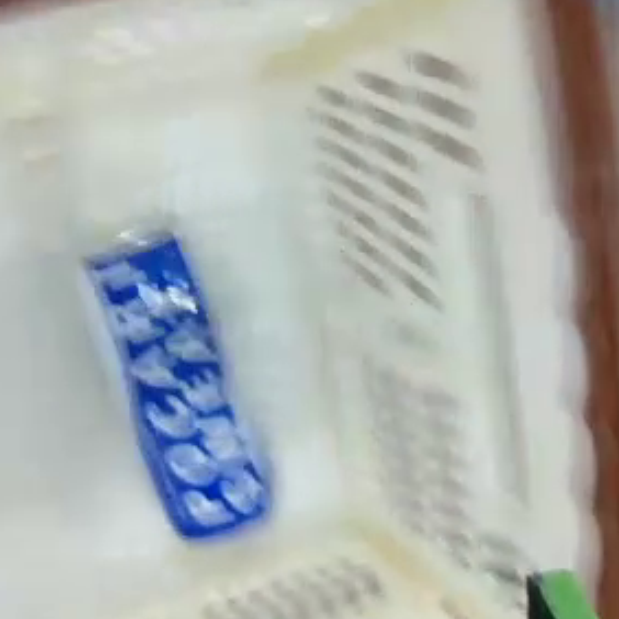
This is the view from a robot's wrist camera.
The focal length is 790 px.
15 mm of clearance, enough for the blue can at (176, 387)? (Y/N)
N

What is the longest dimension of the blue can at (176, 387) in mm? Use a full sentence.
The real-world length of the blue can at (176, 387) comes to approximately 118 mm.

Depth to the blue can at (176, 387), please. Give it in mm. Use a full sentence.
In this image, the depth of the blue can at (176, 387) is roughly 289 mm.

